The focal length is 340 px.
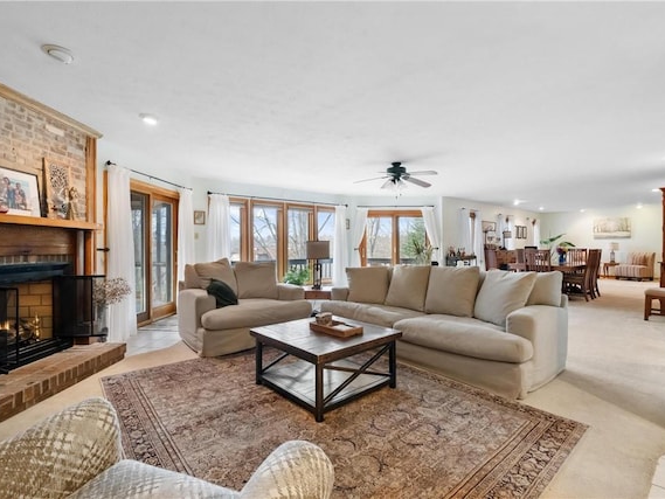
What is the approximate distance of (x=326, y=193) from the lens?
24.2 ft

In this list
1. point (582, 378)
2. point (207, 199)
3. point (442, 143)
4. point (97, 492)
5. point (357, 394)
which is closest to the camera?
point (97, 492)

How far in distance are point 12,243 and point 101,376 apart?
1.31m

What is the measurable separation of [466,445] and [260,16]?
2550mm

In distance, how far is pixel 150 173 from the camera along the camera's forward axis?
182 inches

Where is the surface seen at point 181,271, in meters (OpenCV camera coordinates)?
(-2.33, 0.34, 5.17)

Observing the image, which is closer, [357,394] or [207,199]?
[357,394]

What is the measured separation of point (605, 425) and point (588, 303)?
17.3 feet

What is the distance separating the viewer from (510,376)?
8.07ft

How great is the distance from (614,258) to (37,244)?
14.1m

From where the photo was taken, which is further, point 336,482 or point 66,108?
point 66,108

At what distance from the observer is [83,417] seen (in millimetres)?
1029

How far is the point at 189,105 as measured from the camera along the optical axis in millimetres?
2820

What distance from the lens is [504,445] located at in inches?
74.4

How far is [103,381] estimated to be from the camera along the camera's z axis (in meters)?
2.73

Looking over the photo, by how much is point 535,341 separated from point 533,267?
520 centimetres

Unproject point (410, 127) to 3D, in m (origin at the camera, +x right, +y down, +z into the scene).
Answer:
(0.77, -1.20, 3.36)

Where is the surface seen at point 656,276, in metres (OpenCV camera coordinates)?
(9.56, 0.79, 10.22)

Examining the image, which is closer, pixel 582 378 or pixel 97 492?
pixel 97 492

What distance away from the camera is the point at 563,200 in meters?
8.78

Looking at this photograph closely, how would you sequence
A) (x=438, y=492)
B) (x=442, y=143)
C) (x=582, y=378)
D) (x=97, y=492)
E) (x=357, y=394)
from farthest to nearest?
(x=442, y=143)
(x=582, y=378)
(x=357, y=394)
(x=438, y=492)
(x=97, y=492)

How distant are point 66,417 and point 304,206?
6.28 metres

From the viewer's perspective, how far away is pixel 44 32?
1834mm
